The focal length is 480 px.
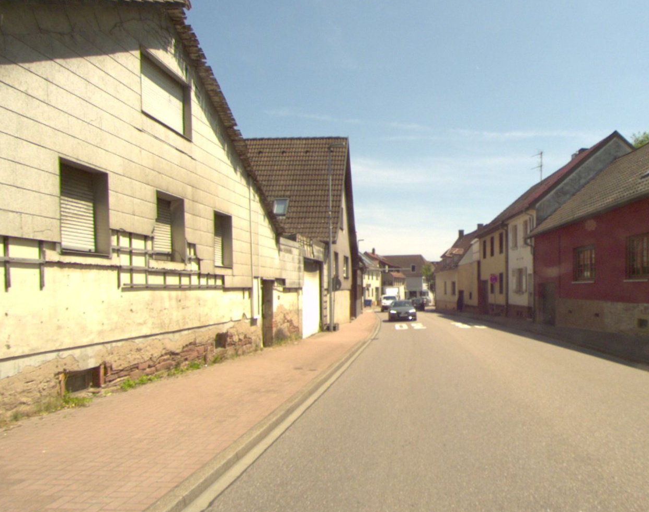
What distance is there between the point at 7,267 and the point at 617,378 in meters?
9.71

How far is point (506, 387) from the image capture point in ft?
25.3

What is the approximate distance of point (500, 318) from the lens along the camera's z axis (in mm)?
28116

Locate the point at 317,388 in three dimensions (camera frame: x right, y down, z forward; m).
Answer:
(-0.04, 2.34, 8.39)

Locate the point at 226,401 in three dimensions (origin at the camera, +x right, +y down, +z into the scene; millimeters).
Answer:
(-1394, 2229, 7562)

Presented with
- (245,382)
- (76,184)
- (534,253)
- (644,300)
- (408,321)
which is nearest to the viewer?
(76,184)

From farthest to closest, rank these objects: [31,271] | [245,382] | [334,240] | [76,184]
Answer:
1. [334,240]
2. [245,382]
3. [76,184]
4. [31,271]

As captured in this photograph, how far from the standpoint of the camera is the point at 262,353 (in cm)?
1337

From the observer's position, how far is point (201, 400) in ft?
25.2

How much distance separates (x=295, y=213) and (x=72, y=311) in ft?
53.9

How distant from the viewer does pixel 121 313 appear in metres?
8.13

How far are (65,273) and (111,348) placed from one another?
1.37 m

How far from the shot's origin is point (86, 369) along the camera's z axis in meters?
7.32

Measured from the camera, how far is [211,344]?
1082cm

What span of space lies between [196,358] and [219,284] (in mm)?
1783

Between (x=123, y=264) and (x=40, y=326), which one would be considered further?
(x=123, y=264)

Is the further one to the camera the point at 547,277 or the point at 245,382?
the point at 547,277

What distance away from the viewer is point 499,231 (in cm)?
3152

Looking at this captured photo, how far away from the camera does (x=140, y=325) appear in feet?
28.0

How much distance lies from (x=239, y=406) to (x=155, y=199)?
3.94 metres

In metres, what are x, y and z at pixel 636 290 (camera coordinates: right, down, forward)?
(10.06, 1.06, 13.52)

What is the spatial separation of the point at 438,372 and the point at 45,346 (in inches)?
262

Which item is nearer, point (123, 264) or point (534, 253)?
point (123, 264)
